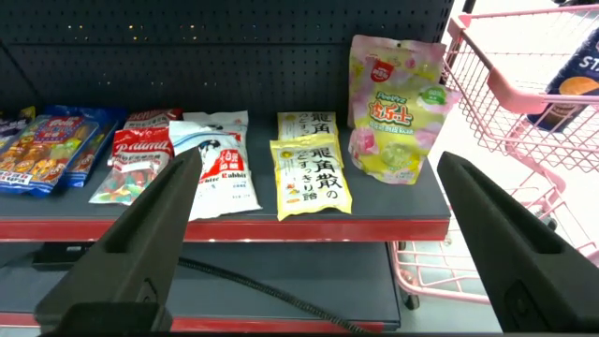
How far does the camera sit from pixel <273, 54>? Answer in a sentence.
From the lens, pixel <273, 54> is about 609 millimetres away.

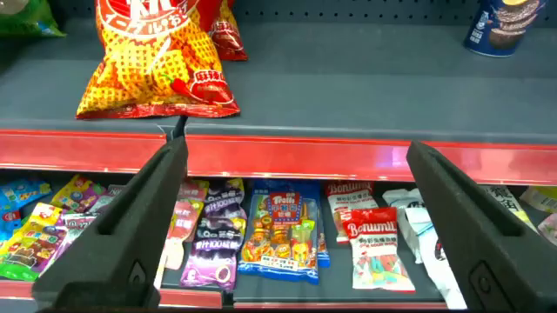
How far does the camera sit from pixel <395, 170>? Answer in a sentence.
From the lens, pixel <395, 170> is about 263 millimetres away.

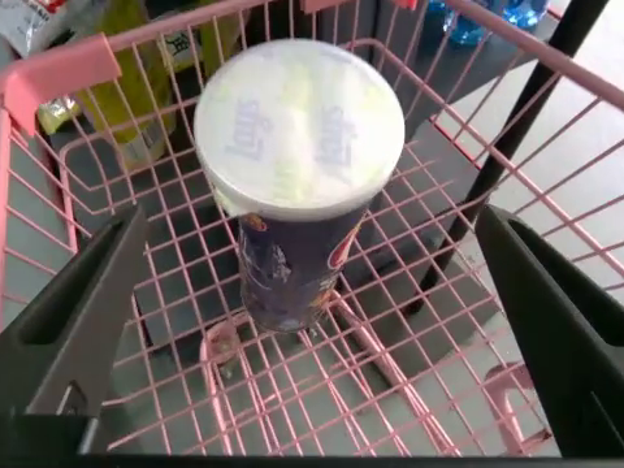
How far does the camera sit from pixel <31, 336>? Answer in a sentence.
From the lens, pixel <31, 336> is about 77 millimetres away.

